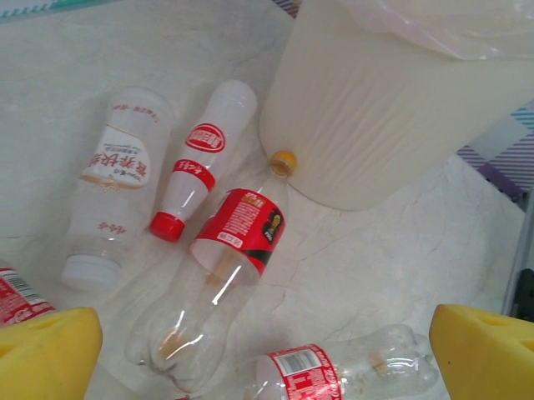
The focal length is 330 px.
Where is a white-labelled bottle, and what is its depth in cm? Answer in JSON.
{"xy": [203, 162], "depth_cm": 33.0}
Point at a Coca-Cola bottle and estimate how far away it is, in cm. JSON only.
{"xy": [178, 335], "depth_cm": 25.2}
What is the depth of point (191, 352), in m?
0.25
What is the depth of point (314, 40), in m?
0.28
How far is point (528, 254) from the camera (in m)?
0.51
